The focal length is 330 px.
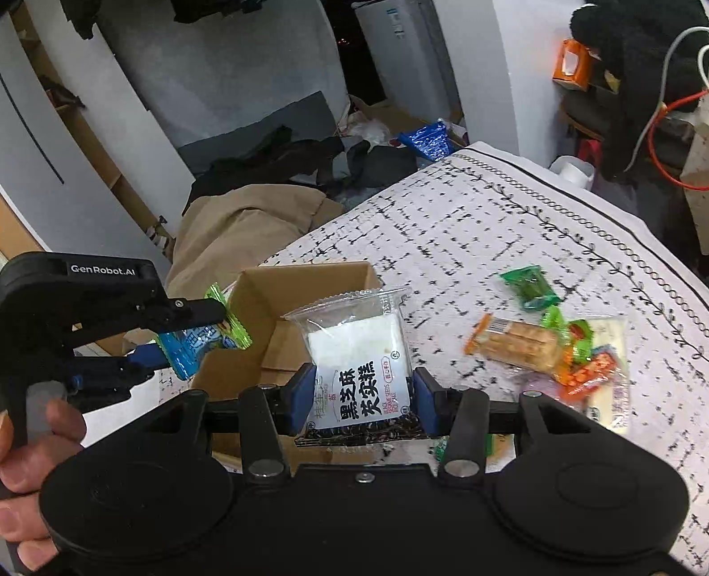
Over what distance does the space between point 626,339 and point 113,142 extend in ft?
6.37

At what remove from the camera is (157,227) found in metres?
1.58

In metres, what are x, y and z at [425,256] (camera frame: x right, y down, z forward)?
(0.087, -0.039, 0.400)

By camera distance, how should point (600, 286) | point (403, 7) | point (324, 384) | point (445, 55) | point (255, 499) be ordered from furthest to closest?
point (445, 55)
point (403, 7)
point (600, 286)
point (324, 384)
point (255, 499)

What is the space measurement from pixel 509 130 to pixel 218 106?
1436mm

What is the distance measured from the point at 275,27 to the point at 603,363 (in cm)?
187.3

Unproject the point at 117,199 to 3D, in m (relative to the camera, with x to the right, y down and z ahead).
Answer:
(-1.065, -0.397, 1.175)

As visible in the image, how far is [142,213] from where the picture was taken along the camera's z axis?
1.48m

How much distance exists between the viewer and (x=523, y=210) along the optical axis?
15.04 inches

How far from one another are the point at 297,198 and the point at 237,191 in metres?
0.18

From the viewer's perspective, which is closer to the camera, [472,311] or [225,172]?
[472,311]

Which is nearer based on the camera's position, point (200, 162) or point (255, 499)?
point (255, 499)

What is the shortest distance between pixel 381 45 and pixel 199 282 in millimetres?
1238

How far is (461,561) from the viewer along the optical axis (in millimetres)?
33

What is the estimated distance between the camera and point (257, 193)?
0.84m

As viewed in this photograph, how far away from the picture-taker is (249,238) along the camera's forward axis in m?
0.69

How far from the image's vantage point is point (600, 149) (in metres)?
0.55

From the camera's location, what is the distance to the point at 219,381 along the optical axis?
0.30 meters

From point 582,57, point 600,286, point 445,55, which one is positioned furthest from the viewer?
point 445,55

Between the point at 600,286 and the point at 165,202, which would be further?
the point at 165,202

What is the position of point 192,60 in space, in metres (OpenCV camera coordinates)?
(-0.822, -1.140, 1.229)

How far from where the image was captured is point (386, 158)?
1322 millimetres

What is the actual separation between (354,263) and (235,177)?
4.231 ft
